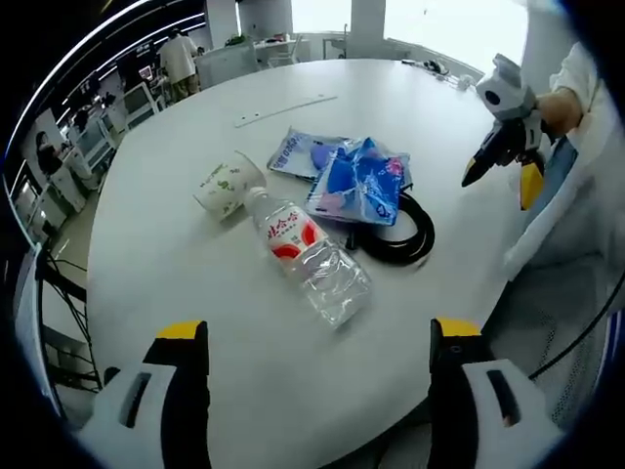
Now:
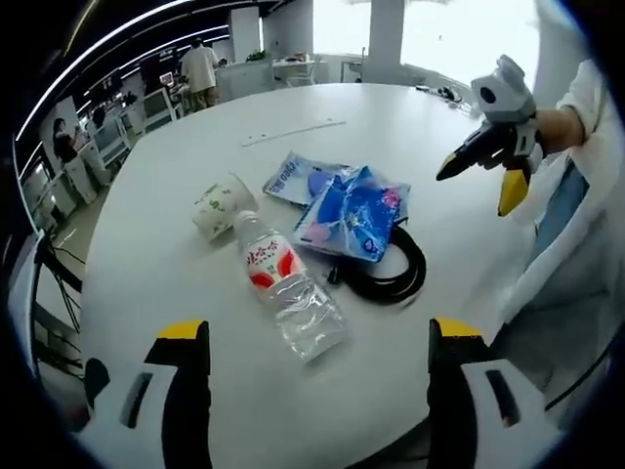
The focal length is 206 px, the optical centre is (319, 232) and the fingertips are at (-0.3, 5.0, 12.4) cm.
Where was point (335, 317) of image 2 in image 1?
[359, 280]
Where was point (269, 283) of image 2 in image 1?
[294, 254]
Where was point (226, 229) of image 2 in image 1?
[236, 208]
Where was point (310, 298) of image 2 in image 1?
[338, 262]
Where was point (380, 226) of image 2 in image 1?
[388, 192]
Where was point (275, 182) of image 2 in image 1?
[279, 158]
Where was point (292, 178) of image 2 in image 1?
[294, 153]
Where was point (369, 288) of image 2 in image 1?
[384, 252]
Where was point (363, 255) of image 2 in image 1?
[378, 219]
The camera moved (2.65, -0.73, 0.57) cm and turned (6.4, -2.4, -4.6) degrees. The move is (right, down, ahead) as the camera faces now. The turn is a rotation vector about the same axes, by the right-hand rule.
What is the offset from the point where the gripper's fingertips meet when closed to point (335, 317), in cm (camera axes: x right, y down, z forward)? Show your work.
Same point in image 1: (359, 280)
Lens distortion: small
With the camera's turn undone = (359, 280) rotated by (-6.4, 2.4, 4.6) degrees = (364, 309)
Parallax in x = 364 - 335 = 29 px
Pixels from centre = 364 - 319 = 45 px
Depth = (focal length * move right - pixels from centre * move ahead) / parallax = (206 * 2.65 - 45 * 0.57) / 29 = (545.9 - 25.65) / 29 = 520.25 / 29 = 17.9 cm
Right of the camera ~ 1.5 cm
Down from the camera ~ 7.9 cm
From the fingertips = (right, down, depth) - fingertips = (1.5, 7.9, 17.9) - (-0.3, 5.0, 12.4) = (1.8, 2.9, 5.5) cm
Would closing now pinch that exact spot? no
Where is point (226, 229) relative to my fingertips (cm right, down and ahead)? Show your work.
Same point in image 1: (236, 208)
Lens distortion: too large to triangulate
Estimated depth ~ 25.1 cm
Right of the camera ~ -12.2 cm
Down from the camera ~ -0.4 cm
From the fingertips = (right, down, depth) - fingertips = (-12.2, -0.4, 25.1) - (-0.3, 5.0, 12.4) = (-11.9, -5.4, 12.7) cm
Would closing now pinch that exact spot? no
